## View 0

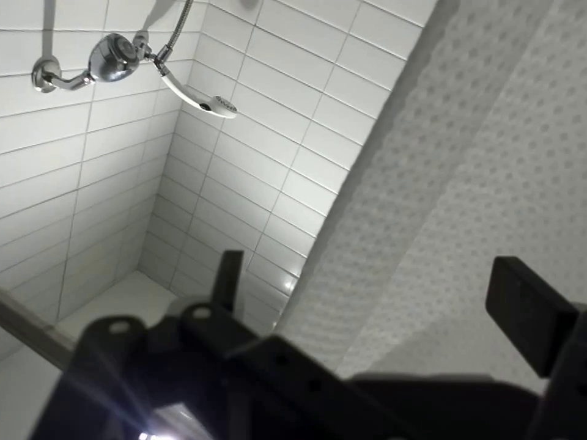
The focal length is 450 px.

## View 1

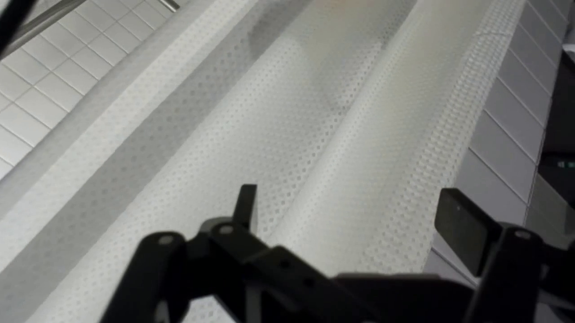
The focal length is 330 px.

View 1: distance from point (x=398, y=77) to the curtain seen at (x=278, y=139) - 0.251 meters
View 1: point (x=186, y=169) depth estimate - 0.320 meters
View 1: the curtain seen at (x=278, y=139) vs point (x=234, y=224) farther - the curtain seen at (x=278, y=139)
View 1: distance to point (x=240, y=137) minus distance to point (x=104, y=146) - 0.099 meters
